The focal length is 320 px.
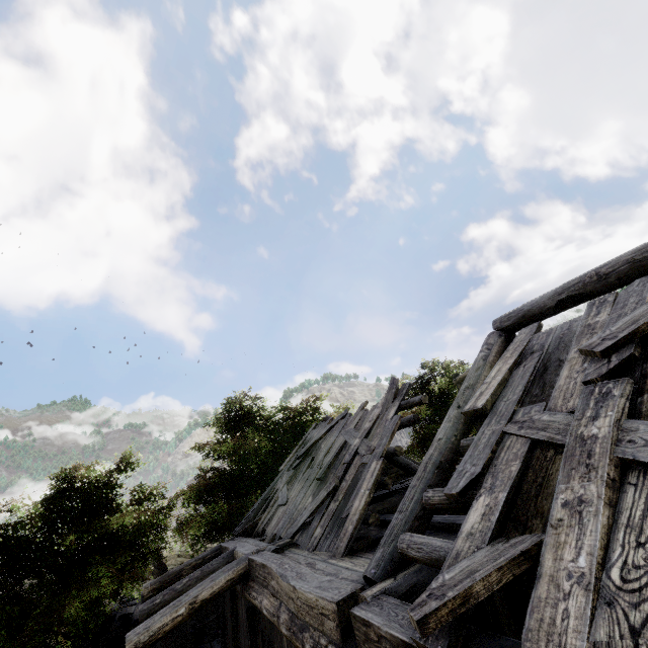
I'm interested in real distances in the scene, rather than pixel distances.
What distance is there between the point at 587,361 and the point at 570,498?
6.28 feet

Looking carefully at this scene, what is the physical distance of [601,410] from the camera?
8.98 feet

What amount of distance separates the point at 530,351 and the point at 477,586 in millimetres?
3709

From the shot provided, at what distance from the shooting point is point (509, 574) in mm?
2160

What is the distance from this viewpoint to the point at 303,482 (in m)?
9.89

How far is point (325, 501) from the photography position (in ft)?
24.8

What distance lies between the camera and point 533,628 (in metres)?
1.88

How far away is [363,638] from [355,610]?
0.23 metres

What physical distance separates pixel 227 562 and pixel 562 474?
9.29 metres

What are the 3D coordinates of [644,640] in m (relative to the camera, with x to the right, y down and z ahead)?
(1.49, 1.47, 1.50)

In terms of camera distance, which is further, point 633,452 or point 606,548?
point 633,452

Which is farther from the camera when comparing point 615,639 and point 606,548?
point 606,548

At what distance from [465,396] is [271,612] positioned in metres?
4.90

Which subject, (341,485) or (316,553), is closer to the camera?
(316,553)

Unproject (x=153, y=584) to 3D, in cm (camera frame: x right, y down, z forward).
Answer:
(-504, 770, 957)

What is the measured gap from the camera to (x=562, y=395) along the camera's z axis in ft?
11.3

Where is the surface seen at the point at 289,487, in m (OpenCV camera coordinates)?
(-1.16, 5.45, 10.79)

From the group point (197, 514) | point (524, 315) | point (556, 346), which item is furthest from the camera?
point (197, 514)

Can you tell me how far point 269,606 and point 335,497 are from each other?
7.73 ft

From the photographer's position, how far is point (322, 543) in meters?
6.49

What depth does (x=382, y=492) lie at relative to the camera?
32.0ft

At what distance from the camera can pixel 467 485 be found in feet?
10.8

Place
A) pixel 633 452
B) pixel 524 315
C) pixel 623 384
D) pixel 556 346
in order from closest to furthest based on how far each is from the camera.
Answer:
pixel 633 452
pixel 623 384
pixel 556 346
pixel 524 315
